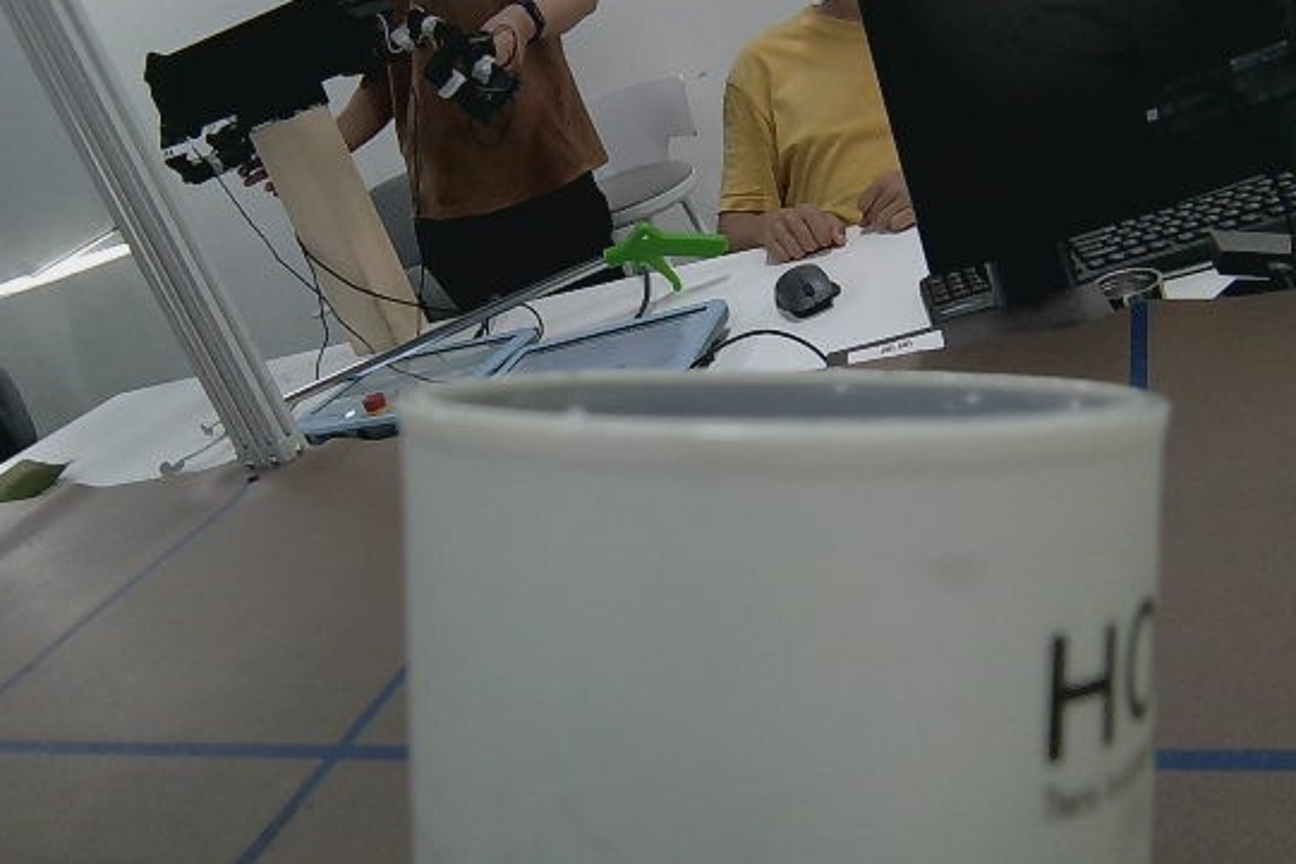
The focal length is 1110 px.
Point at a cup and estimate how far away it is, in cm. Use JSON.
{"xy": [760, 666], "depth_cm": 10.9}
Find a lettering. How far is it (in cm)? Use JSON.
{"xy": [1115, 700], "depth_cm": 13.0}
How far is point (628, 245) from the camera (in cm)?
148.3
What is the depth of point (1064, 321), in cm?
85.8
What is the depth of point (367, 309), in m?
1.791
